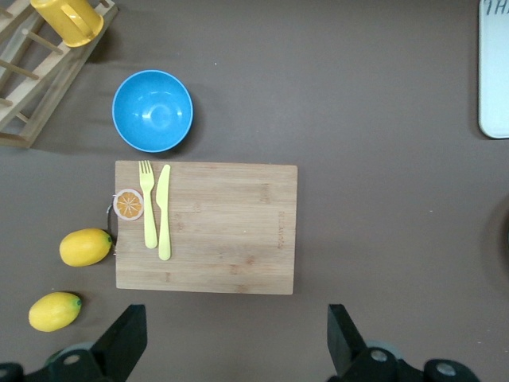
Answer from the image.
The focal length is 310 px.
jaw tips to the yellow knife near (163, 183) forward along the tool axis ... 39.4 cm.
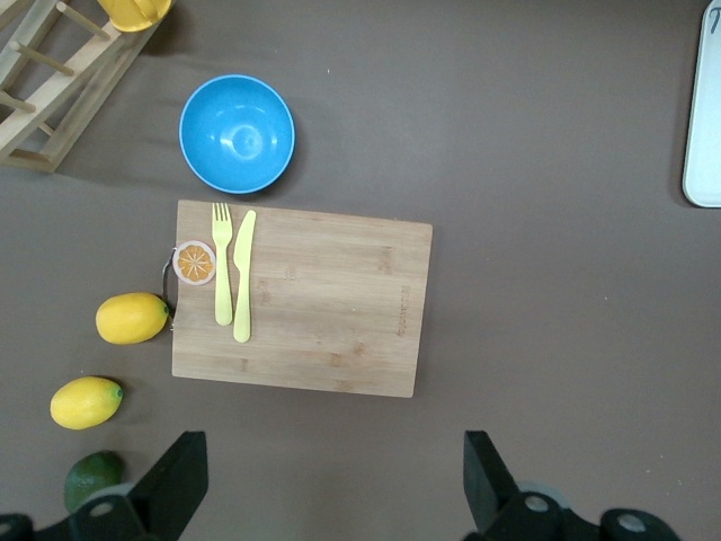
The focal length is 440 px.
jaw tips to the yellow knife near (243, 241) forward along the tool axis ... 40.5 cm.
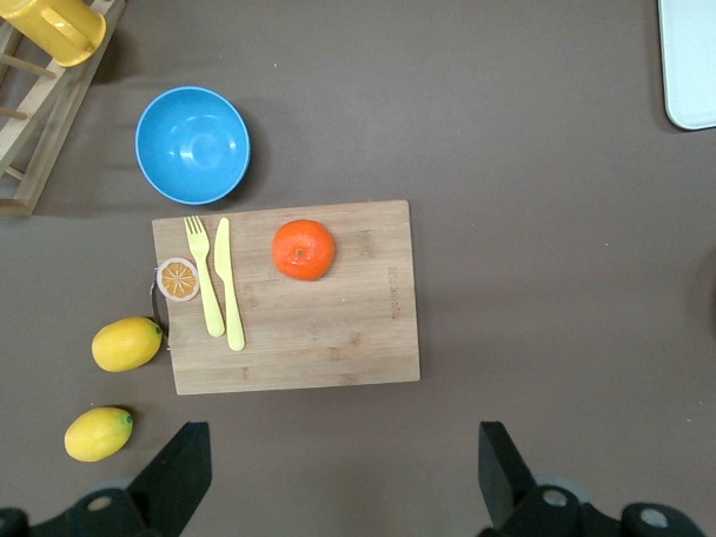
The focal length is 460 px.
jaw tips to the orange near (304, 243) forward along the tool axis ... 36.7 cm.
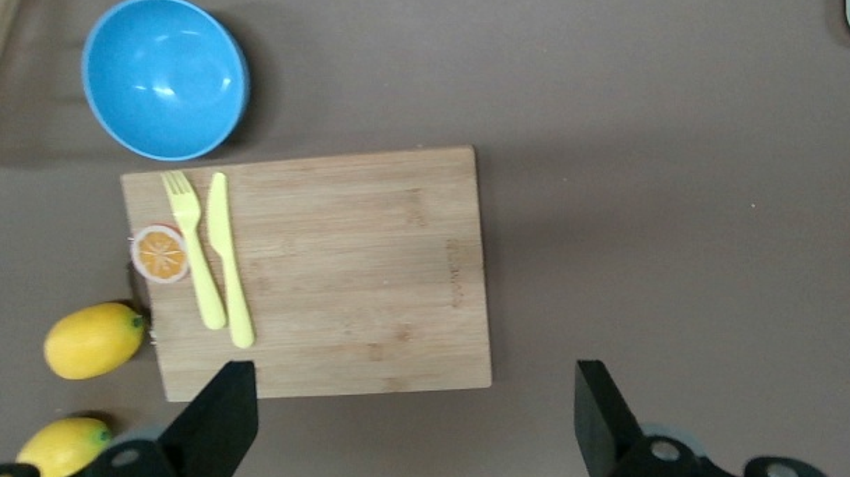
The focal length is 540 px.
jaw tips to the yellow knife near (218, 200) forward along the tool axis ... 33.5 cm.
